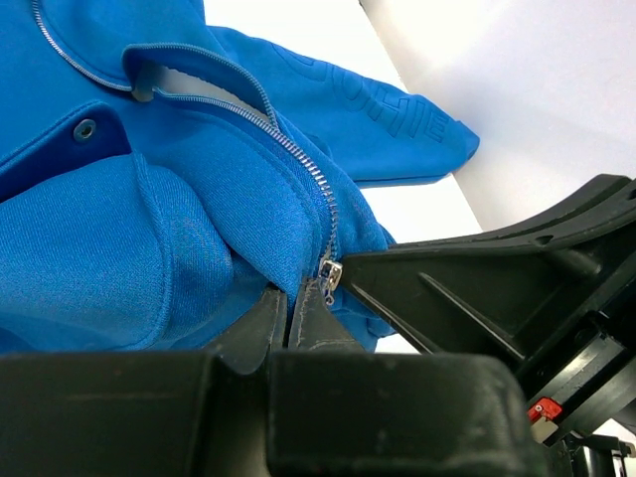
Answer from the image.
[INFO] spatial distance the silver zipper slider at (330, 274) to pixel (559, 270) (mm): 84
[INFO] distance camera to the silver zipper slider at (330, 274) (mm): 158
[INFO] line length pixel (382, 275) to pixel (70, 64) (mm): 327
